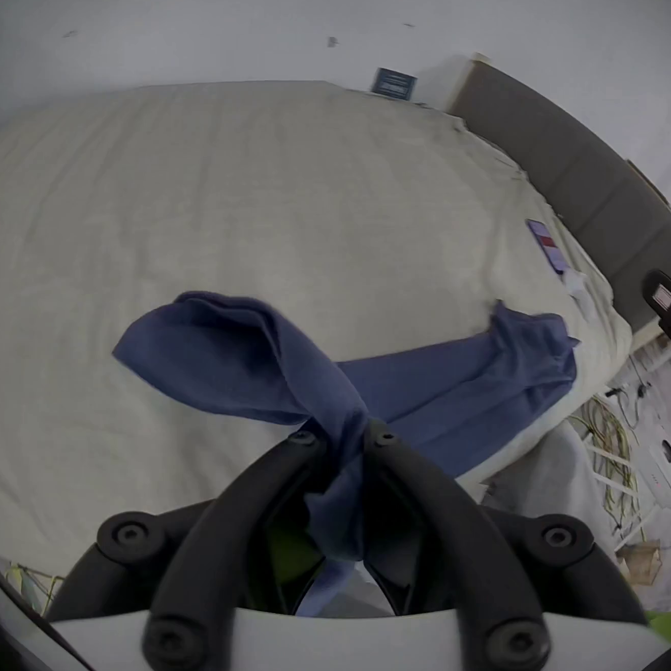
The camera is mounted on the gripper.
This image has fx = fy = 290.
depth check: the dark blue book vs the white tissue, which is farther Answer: Given the dark blue book and the white tissue, the farther one from the lens is the dark blue book.
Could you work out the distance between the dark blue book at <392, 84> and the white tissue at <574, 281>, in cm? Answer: Going straight from the dark blue book at <392, 84> to the white tissue at <574, 281> covers 102.4cm.
